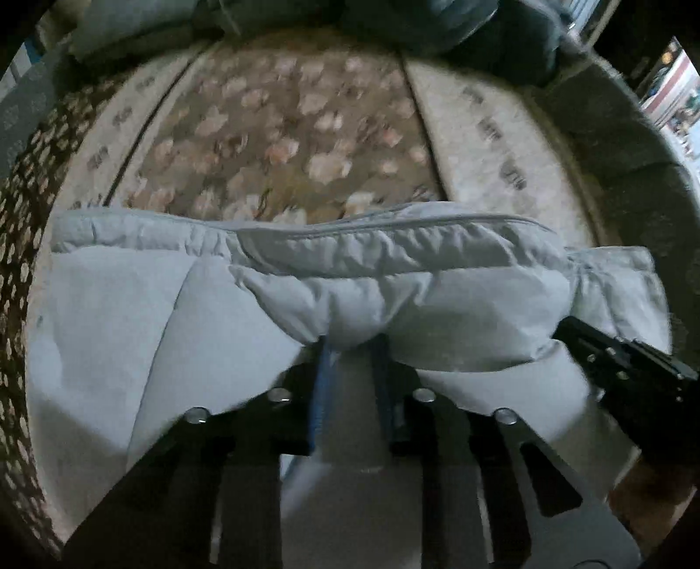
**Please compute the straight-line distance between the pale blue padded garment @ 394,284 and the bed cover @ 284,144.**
0.244 metres.

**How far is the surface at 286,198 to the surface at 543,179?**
0.384 metres.

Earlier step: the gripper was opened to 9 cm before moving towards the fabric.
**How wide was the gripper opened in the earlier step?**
9 cm

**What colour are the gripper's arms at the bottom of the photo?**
Black

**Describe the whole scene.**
A padded garment lies spread out on a floral-patterned cover with plain bands, with the gripper's jaws over it. Another dark mechanical part touches the garment at the right, and more fabric is bunched up at the far edge.

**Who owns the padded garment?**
The photo can't tell that.

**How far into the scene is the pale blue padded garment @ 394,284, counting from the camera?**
0.118 metres.

